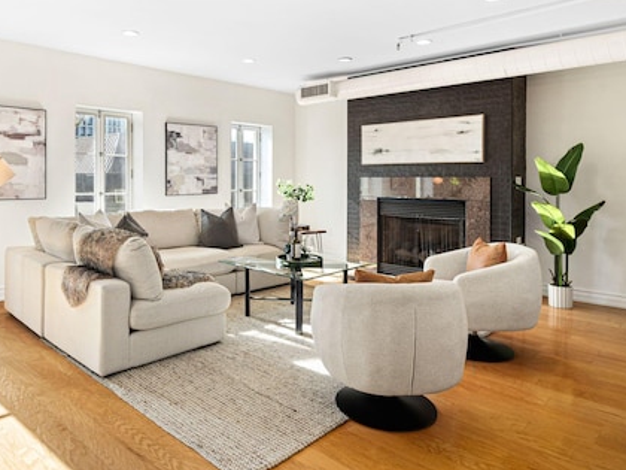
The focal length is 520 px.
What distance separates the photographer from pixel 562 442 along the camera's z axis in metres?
2.61

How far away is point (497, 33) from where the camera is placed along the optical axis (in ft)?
16.7

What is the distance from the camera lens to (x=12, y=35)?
4609mm

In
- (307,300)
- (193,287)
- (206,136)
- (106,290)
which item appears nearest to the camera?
(106,290)

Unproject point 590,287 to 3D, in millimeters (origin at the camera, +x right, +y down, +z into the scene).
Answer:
(2826, 541, 5704)

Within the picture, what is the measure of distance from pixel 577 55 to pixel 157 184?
453 centimetres

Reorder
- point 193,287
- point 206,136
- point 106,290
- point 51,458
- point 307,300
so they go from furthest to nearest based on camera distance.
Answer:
point 206,136 → point 307,300 → point 193,287 → point 106,290 → point 51,458

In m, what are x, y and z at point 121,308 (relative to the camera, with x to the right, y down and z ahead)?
(-1.20, 0.46, 3.11)

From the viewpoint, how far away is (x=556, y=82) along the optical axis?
18.9 feet

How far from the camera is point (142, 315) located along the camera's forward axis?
3189mm

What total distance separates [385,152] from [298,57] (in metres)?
1.67

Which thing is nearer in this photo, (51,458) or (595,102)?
(51,458)

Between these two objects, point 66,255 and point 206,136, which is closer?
point 66,255

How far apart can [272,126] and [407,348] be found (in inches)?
226

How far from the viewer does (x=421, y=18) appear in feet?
15.1

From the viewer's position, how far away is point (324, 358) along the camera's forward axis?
272cm

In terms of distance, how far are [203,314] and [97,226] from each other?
178cm

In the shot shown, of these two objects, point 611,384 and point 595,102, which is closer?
point 611,384

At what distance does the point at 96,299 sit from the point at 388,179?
4380 mm

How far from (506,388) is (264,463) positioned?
5.53 ft

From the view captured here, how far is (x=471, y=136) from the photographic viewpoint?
593cm

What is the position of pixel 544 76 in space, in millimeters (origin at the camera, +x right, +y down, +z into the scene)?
(2416, -1668, 5826)

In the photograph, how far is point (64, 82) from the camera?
5262mm
